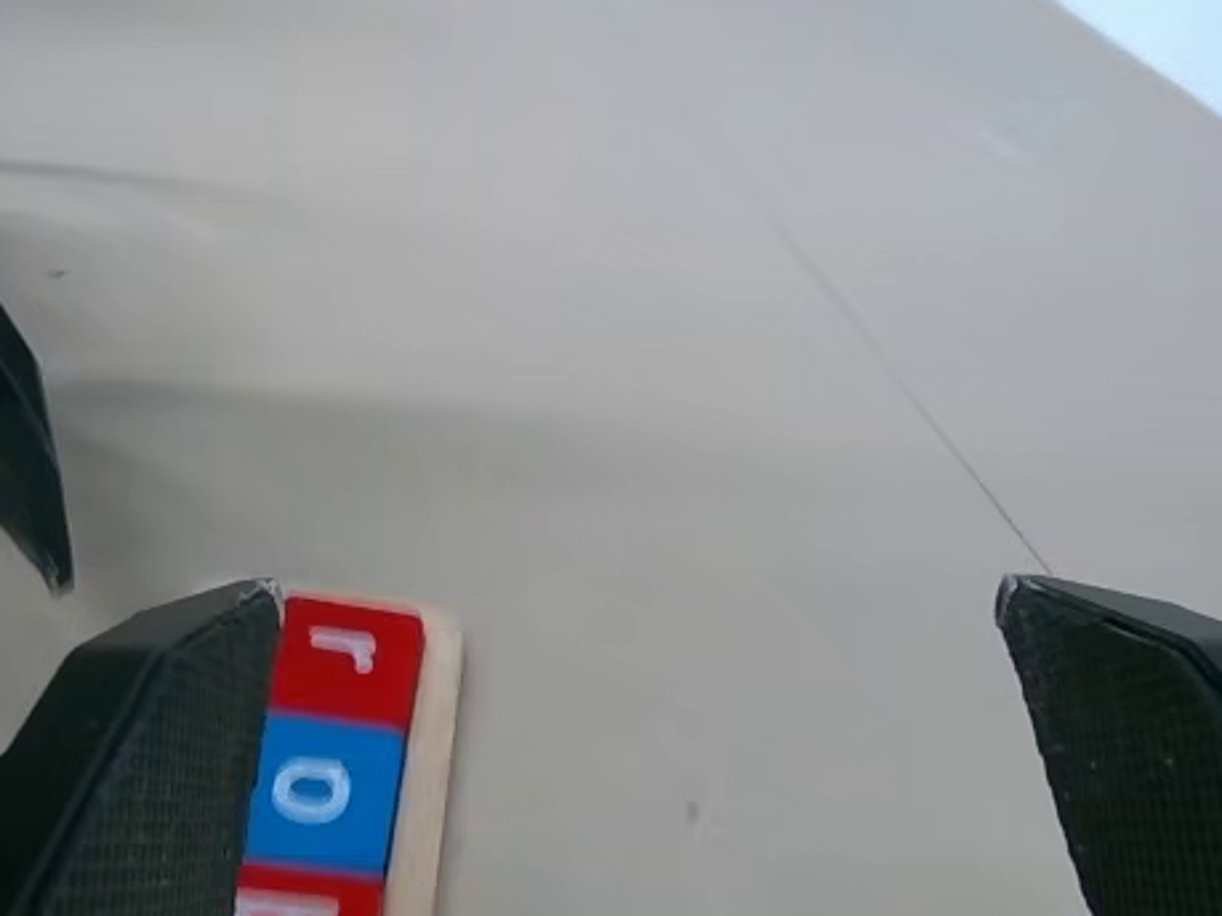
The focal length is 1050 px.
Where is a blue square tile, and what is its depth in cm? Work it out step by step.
Position in the image: (326, 794)
Endpoints: (315, 867), (335, 722)
Apparent span = sqrt((335 - 315)^2 + (867 - 722)^2) = 146 px
Real span ≈ 2.9 cm
Distance = focal length * real span / apparent span = 1050 * 2.9 / 146 = 20.9 cm
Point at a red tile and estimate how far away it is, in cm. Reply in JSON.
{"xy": [350, 661], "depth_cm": 21.8}
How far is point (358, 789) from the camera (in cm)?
19.7
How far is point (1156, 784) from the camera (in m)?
0.077
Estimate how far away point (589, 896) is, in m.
0.201
